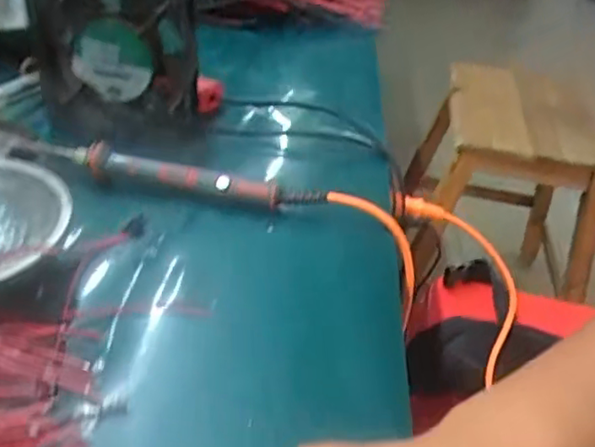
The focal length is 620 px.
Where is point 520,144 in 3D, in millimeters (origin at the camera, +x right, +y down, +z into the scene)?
(494, -175, 1395)

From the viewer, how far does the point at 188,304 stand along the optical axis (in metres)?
0.361

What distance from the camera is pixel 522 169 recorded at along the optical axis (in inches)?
40.60

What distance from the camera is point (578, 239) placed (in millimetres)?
1122

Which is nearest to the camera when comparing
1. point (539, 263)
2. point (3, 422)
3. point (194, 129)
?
point (3, 422)

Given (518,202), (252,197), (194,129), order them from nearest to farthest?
(252,197)
(194,129)
(518,202)

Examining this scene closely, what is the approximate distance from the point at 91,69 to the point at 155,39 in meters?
0.055

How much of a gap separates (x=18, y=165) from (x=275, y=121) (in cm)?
23.3

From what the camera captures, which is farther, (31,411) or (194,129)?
(194,129)

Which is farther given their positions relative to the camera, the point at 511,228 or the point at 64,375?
the point at 511,228

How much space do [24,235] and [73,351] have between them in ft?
0.347

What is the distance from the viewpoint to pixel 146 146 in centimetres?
51.0

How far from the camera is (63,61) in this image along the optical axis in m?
0.486

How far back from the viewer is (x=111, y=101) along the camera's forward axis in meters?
0.491

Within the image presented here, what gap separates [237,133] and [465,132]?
934 millimetres

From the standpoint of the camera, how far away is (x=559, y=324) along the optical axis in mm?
766

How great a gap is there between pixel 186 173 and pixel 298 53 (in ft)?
0.948

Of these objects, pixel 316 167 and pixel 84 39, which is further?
pixel 316 167

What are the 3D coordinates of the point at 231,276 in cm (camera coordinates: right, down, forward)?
(-4.1, 3.2, 38.2)

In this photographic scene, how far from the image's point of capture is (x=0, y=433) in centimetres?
27.3

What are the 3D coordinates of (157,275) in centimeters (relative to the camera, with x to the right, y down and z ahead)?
(-8.4, 3.1, 37.3)

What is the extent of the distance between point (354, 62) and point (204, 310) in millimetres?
431

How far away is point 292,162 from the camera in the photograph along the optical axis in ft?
1.717
